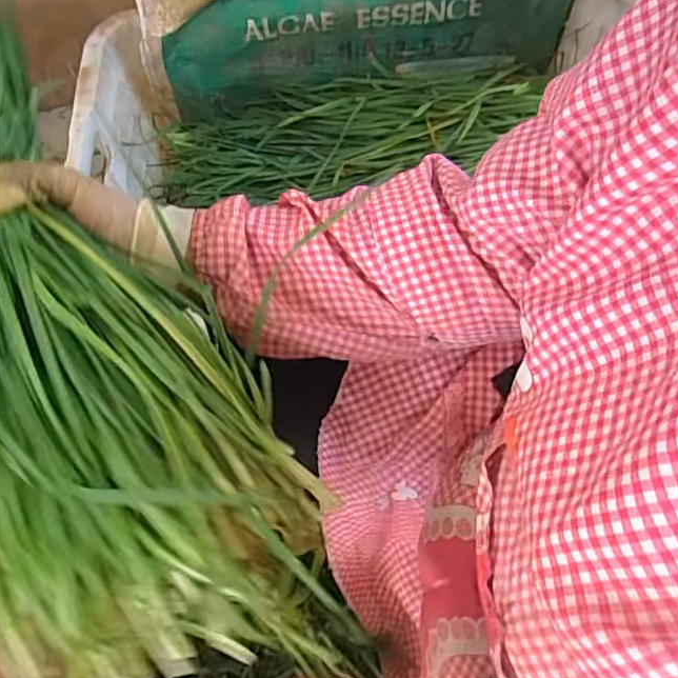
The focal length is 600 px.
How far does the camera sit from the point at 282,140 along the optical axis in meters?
0.805

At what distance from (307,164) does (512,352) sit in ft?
1.595

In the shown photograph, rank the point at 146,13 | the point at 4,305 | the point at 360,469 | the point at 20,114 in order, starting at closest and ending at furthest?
the point at 4,305 < the point at 20,114 < the point at 360,469 < the point at 146,13

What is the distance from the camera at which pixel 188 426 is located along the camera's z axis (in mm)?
292

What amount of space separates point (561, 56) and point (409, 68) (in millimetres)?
208

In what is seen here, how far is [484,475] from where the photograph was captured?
0.310 metres

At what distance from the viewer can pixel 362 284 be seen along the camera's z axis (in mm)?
346

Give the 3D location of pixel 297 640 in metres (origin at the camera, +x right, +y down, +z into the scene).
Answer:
(-0.019, 0.136, 0.286)

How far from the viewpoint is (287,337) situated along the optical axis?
0.351m

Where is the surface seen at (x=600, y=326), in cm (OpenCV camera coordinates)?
(10.0, -0.6, 23.2)

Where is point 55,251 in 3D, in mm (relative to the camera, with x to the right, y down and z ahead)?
(-146, -46, 304)

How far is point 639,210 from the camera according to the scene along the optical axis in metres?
0.220

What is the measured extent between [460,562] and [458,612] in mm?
27

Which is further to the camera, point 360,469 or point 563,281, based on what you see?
point 360,469

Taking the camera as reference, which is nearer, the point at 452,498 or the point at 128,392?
the point at 128,392

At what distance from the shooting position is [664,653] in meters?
0.171

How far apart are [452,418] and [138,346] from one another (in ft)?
0.641

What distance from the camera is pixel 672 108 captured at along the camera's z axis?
18.4 cm

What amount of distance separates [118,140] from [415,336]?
0.537 meters

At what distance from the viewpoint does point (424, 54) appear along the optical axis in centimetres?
80.1

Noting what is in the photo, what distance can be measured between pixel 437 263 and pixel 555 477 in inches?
5.57

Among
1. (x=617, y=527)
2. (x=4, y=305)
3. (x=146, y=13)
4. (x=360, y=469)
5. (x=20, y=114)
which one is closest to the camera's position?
(x=617, y=527)
